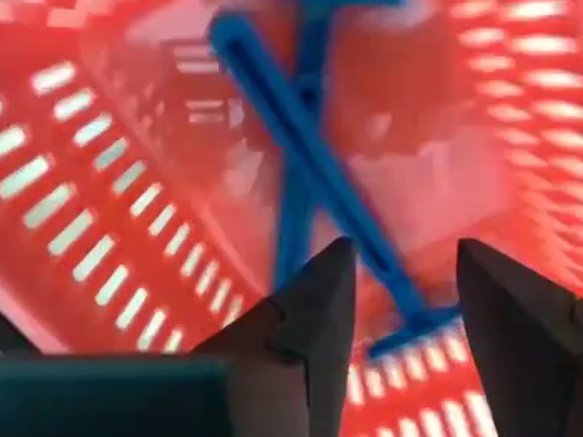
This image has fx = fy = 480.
to point at the red basket near (109, 191) how must the gripper move in left right and up down
Left by 3.0 in, up by 0.4 in
Approach-axis distance from fingertips to the red basket near (109, 191), please.
0.6 in
